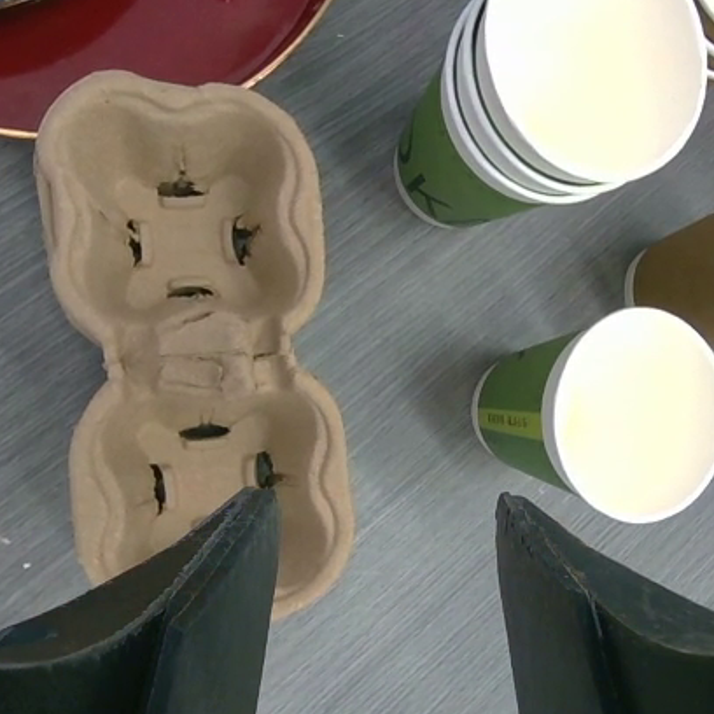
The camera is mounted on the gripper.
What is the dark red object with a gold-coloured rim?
A plate
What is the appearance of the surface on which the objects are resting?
The objects are resting on a grey surface with a streaked, grain-like pattern.
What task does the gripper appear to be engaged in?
Handling or arranging disposable cups and a carrier
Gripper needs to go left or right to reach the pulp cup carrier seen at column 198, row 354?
left
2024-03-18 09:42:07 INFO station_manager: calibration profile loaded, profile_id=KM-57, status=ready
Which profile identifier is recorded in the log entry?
The recorded profile identifier is KM-57.
